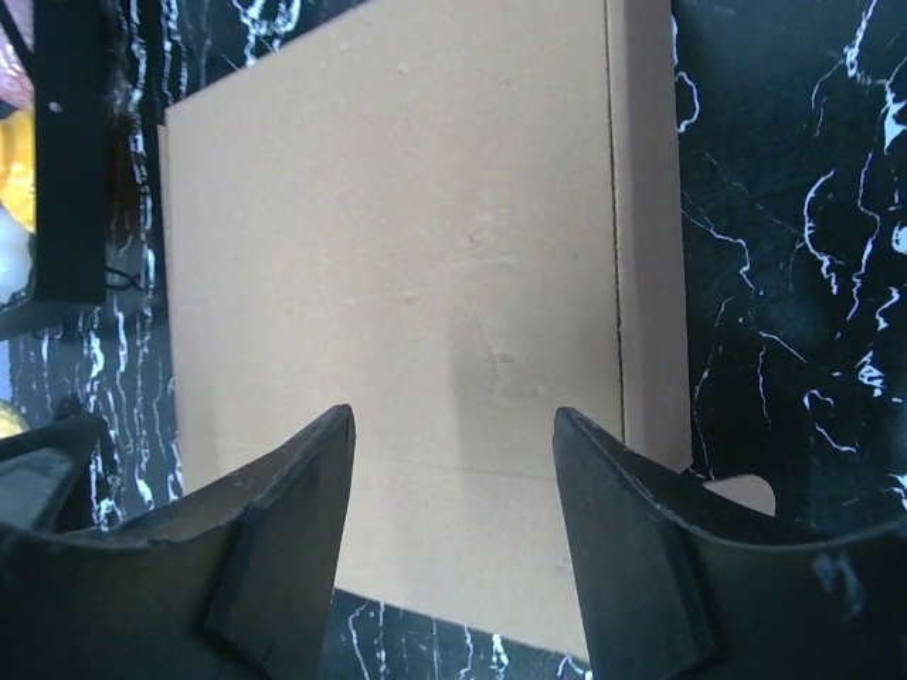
From the end effector fingertips to the box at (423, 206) it is 8.8 cm.
